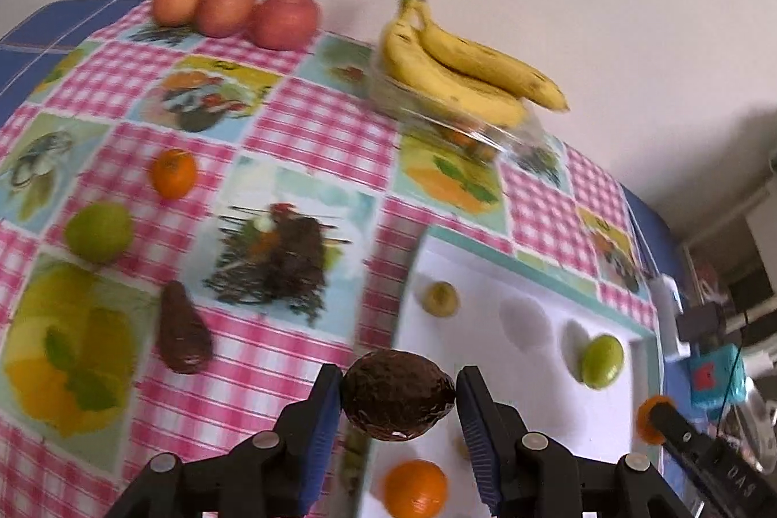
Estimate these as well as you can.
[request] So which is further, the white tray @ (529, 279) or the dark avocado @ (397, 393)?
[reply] The white tray.
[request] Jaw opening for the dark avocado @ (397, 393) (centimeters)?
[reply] Around 3.3cm.
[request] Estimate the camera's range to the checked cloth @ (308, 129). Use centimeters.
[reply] Around 27.2cm.
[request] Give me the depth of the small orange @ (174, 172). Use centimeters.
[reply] Around 18.9cm.
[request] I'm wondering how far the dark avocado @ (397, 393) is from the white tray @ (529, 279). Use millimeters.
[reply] Around 209mm.
